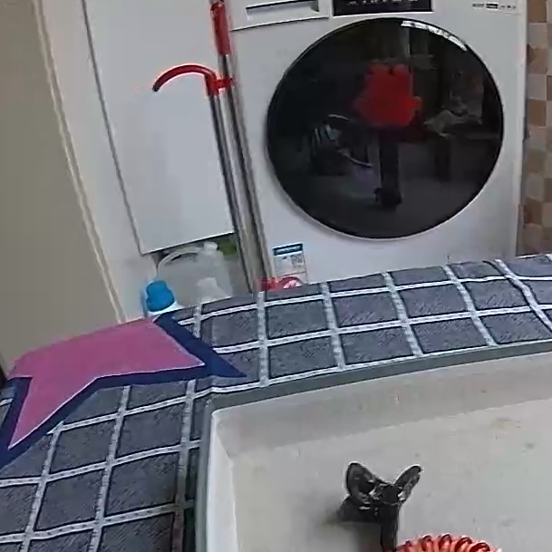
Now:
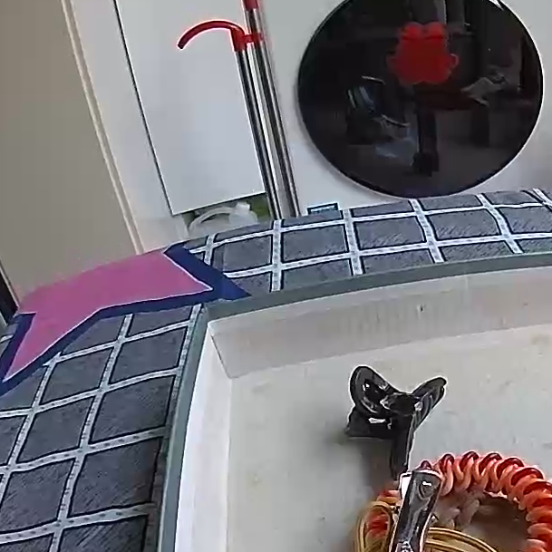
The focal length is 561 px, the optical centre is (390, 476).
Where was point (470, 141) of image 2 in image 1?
[431, 175]
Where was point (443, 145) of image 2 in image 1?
[405, 181]
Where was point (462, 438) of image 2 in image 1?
[437, 516]
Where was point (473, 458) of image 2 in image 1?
[448, 540]
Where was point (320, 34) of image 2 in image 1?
[289, 76]
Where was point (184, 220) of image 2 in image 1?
[153, 260]
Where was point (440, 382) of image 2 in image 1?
[416, 470]
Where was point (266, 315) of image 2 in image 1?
[263, 406]
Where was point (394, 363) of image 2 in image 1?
[376, 447]
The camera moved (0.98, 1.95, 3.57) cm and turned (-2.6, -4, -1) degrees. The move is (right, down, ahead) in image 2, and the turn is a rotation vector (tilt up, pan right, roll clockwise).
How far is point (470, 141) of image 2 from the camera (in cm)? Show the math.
Same point in image 1: (431, 175)
Lens distortion: too large to triangulate
Depth ~ 99.7 cm
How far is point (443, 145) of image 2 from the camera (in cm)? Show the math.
Same point in image 1: (405, 181)
Lens distortion: too large to triangulate
Depth ~ 100.0 cm
